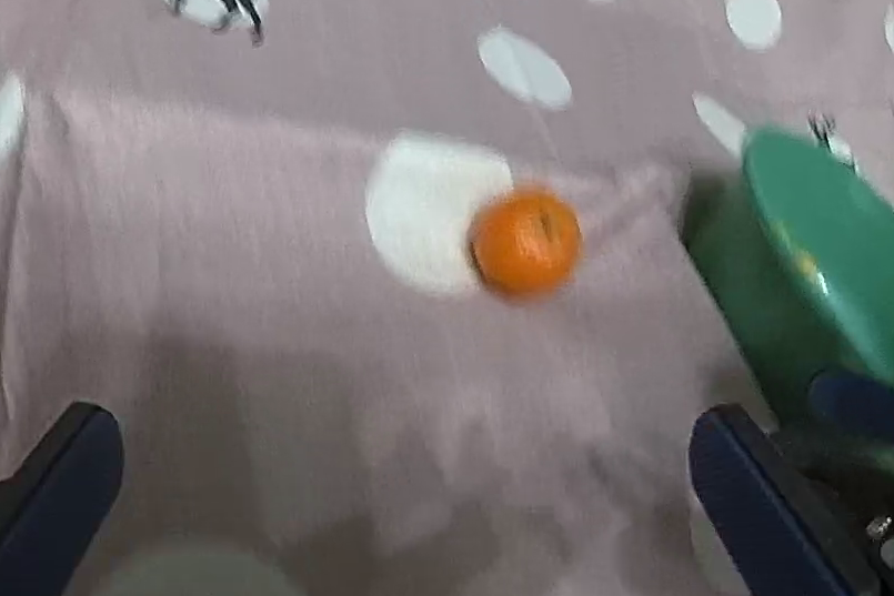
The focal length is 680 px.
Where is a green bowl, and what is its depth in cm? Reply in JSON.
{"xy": [841, 289], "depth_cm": 38.3}
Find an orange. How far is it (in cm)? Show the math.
Pixel: (525, 239)
Edges: (479, 271), (577, 217)
Span in pixels = sqrt((577 - 479)^2 + (271 - 217)^2) = 112 px
Physical span: about 4.5 cm
Depth = focal length * physical span / span in pixels = 680 * 4.5 / 112 = 27.3 cm
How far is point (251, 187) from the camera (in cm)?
23.9
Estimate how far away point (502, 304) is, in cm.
27.4
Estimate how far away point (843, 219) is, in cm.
37.5
